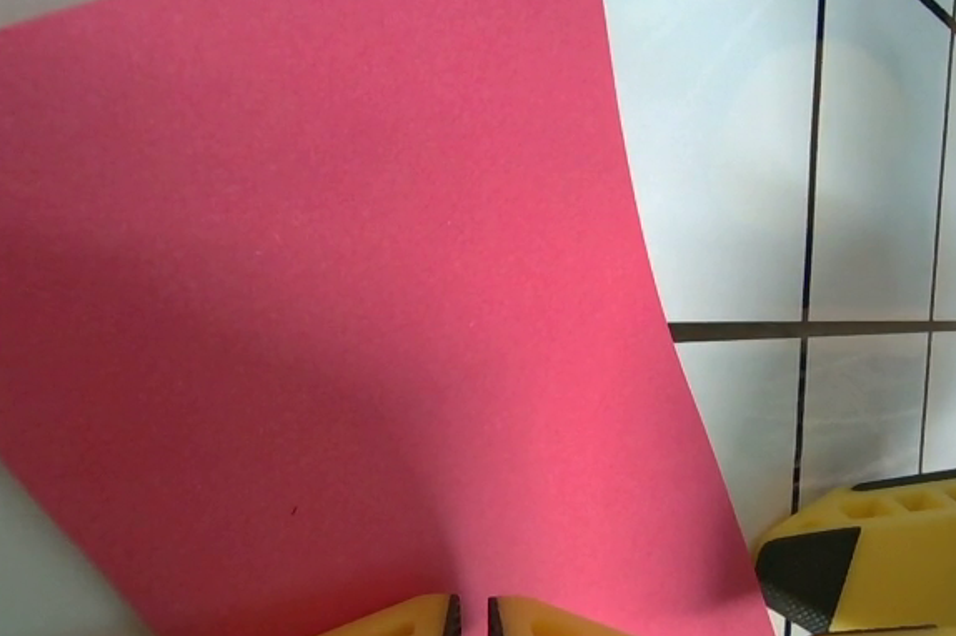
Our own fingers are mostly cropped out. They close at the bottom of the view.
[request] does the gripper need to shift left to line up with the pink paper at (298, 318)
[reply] Yes
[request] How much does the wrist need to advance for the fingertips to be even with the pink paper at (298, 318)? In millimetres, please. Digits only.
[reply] 5
